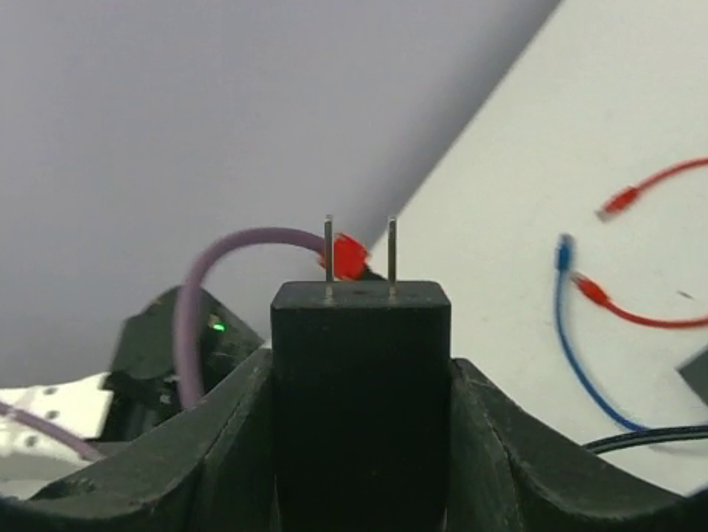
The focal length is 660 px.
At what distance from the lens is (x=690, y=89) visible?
66.1 centimetres

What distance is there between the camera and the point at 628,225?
2.023 feet

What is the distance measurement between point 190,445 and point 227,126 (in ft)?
2.292

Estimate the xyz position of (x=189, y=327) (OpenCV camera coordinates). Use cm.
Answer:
(-7.9, 2.9, 31.7)

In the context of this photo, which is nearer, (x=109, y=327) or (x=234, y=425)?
(x=234, y=425)

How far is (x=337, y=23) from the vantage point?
783 millimetres

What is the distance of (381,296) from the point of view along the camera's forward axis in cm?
13.2

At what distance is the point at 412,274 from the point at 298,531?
2.129 ft

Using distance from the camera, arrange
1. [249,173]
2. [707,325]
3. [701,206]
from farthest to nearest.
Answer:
[249,173] > [701,206] > [707,325]

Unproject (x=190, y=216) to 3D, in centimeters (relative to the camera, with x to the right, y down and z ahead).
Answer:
(-18.8, -5.6, 76.5)

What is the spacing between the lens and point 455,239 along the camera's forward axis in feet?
2.494

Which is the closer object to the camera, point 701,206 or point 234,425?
point 234,425

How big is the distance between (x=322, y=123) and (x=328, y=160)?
0.048 metres

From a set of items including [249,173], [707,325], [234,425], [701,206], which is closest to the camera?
[234,425]

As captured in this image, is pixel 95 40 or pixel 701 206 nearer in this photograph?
pixel 701 206

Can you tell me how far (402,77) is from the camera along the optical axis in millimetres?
848

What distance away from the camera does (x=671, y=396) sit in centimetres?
50.2

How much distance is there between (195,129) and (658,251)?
19.52 inches

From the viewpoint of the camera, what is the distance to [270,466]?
4.52 inches

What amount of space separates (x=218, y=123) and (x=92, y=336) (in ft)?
0.918

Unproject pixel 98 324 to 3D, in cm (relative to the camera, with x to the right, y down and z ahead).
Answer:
(-28.9, 6.6, 74.9)

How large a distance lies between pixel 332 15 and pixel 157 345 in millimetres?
563

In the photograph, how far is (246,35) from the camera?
73.4cm
